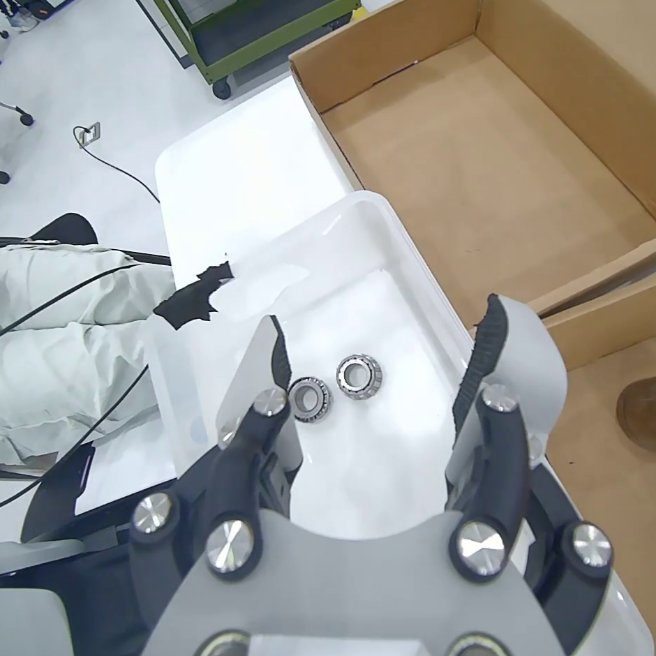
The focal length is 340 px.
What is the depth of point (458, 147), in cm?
31.2
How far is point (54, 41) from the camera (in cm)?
171.8
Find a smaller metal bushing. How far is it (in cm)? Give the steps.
Location: (358, 376)
Endpoints: (336, 376), (382, 376)
Size in pixels = 382 - 336 = 46 px
True size: about 3.7 cm
Distance = focal length * true size / size in pixels = 340 * 3.7 / 46 = 27.3 cm
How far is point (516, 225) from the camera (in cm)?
27.9
